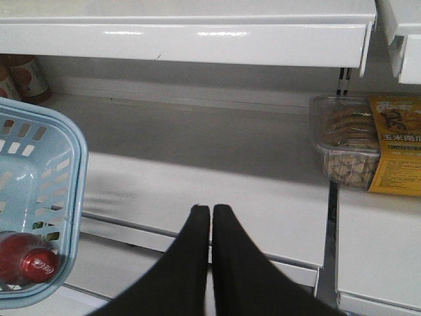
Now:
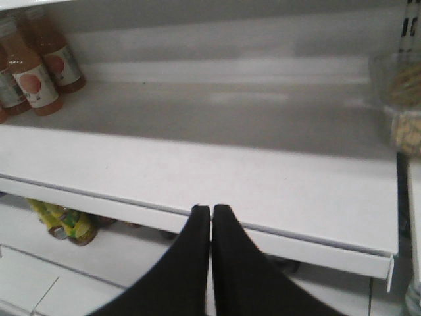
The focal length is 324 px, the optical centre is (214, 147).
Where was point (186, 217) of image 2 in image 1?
[150, 233]
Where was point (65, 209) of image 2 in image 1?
hidden
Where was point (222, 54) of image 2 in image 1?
[186, 80]
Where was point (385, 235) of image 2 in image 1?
[314, 250]
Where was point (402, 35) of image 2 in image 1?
[340, 79]
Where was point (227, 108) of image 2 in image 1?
[190, 130]
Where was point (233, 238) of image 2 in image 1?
on the gripper
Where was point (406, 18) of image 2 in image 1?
[342, 67]
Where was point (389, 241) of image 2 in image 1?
[317, 256]
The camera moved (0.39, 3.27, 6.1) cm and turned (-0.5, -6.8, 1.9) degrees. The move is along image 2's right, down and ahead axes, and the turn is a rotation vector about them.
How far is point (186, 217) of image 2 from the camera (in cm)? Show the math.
Match in image 1: (150, 233)
Lens distortion: small
With the camera's turn undone = (150, 233) rotated by (0.5, 6.8, -1.9) degrees = (192, 230)
Parallax in y = 230 - 217 = 13 px
Pixels from centre = 230 - 147 = 83 px
Depth = (focal length * move down - pixels from centre * move ahead) / parallax = (324 * 3.27 - 83 * 6.1) / 13 = (1059.48 - 506.3) / 13 = 553.18 / 13 = 42.6 cm
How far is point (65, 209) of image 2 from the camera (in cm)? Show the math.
Match in image 1: hidden, so can't triangulate
Depth by eye: about 75.3 cm
